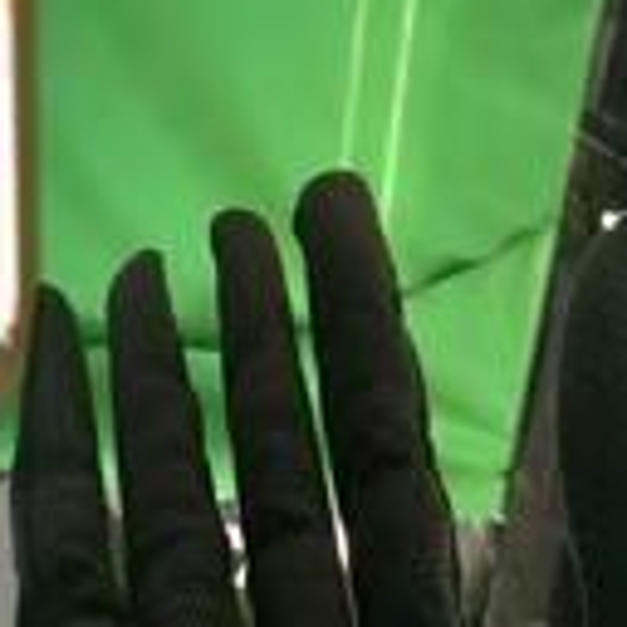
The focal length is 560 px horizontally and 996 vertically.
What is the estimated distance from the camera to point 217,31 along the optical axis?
1.37m

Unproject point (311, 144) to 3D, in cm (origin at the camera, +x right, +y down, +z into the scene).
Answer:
(-1.1, -24.2, 145.0)

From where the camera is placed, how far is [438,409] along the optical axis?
1.63 meters

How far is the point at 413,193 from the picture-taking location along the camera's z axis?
150.4 centimetres

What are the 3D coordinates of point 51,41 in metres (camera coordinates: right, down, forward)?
(-0.663, -0.387, 1.368)

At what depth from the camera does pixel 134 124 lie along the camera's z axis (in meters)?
1.42

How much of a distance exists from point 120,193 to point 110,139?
0.08 m

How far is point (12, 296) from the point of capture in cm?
42.7

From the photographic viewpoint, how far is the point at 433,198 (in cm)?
151.1

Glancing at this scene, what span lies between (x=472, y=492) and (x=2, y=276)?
1.52m

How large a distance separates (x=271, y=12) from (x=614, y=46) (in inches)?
85.72

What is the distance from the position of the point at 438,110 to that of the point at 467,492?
0.66 metres

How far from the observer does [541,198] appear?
153.7 centimetres

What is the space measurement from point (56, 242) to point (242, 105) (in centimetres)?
55.8

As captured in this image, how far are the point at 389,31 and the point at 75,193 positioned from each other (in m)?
0.84

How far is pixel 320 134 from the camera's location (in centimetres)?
144.8

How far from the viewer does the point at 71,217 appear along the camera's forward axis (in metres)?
1.46

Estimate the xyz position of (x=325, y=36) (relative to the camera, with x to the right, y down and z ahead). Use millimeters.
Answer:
(25, -379, 1396)
